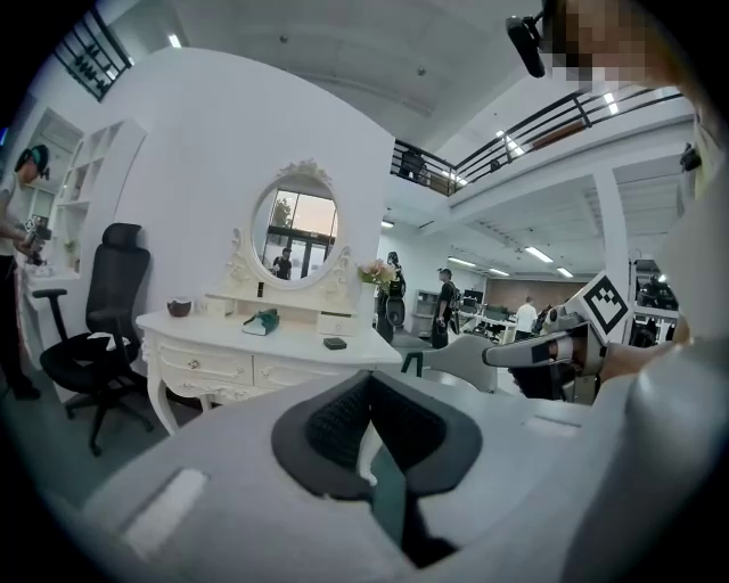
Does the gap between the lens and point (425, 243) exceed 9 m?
No
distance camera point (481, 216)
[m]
2.470 m
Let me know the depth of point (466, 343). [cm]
95.0 cm
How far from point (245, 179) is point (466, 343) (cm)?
158.1 cm
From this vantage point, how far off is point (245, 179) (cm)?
72.1 cm
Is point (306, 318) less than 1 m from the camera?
Yes
